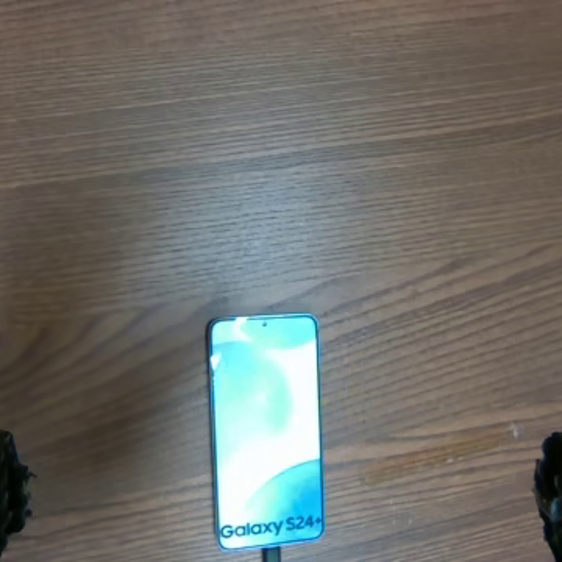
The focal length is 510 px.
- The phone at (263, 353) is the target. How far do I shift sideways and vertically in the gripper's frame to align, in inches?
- left: 0.1 inches; down: 4.8 inches
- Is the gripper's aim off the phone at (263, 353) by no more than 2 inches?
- no
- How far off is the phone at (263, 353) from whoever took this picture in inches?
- 13.5 inches
